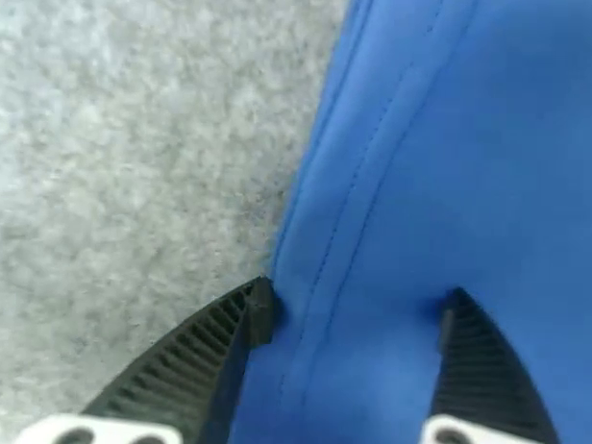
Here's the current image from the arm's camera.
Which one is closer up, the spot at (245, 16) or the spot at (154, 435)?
spot at (154, 435)

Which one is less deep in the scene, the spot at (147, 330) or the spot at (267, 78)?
spot at (267, 78)

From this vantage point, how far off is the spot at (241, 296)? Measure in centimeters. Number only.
11.4

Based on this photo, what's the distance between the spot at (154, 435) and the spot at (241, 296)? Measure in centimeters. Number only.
4.6

